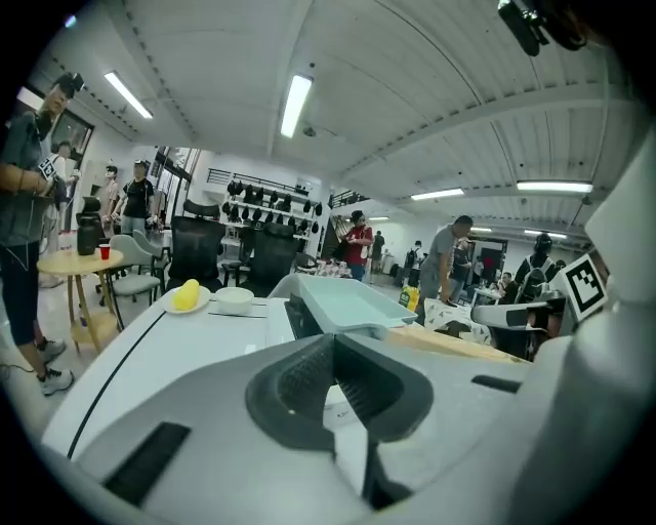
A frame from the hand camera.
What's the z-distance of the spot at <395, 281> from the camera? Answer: 15.6 ft
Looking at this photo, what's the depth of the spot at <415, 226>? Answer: 15.2 ft
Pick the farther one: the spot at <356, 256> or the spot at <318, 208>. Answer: the spot at <318, 208>
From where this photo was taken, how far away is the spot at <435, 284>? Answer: 5.2 ft
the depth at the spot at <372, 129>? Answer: 6.3 ft
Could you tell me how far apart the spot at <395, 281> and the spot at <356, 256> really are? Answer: 10.0 ft
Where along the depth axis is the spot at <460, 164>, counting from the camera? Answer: 6.4 ft
